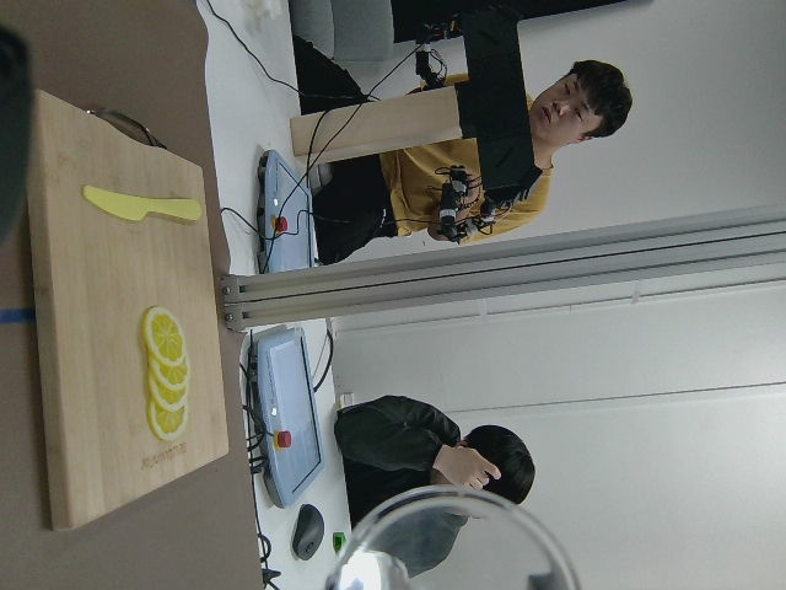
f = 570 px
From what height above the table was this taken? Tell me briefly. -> The lens's height over the table is 0.356m.
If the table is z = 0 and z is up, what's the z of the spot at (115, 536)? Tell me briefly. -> Measured up from the table, the spot at (115, 536) is at 0.000m.
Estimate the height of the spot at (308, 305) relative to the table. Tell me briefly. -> Measured up from the table, the spot at (308, 305) is at 0.107m.
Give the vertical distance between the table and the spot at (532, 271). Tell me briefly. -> Relative to the table, the height of the spot at (532, 271) is 0.367m.
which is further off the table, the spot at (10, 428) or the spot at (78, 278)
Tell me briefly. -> The one that's higher is the spot at (78, 278).
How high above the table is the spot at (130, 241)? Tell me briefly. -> The spot at (130, 241) is 0.020m above the table.
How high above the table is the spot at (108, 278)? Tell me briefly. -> Measured up from the table, the spot at (108, 278) is at 0.020m.
